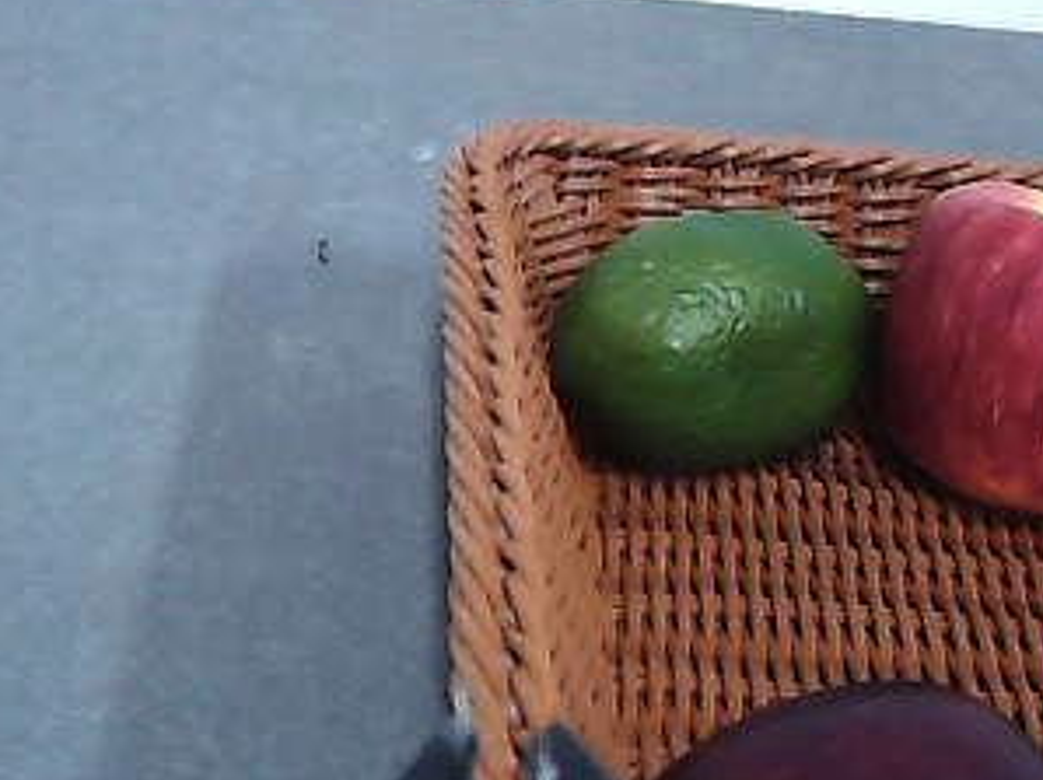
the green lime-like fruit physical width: 2.7 inches
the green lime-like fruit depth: 13.2 inches
